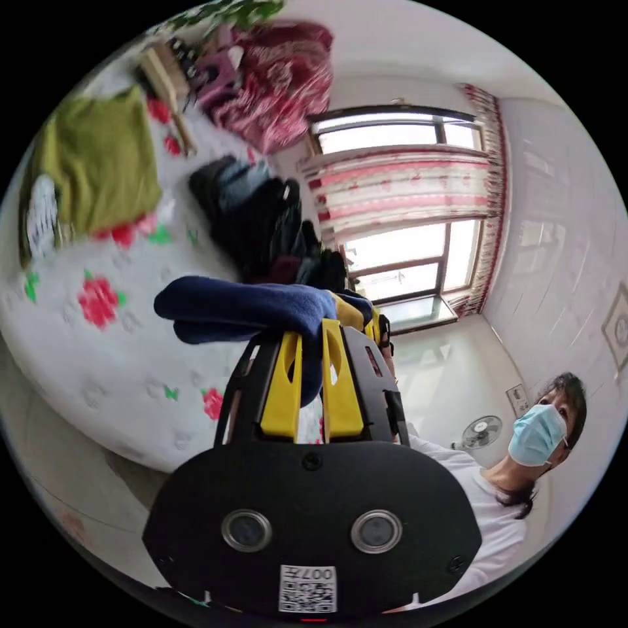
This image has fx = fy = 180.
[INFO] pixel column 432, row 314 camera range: 298 centimeters.
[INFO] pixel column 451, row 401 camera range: 214 centimeters.
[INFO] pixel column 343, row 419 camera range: 7 centimeters.
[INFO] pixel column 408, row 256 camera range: 251 centimeters.
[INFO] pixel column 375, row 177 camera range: 156 centimeters.
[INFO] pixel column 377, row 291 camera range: 306 centimeters.
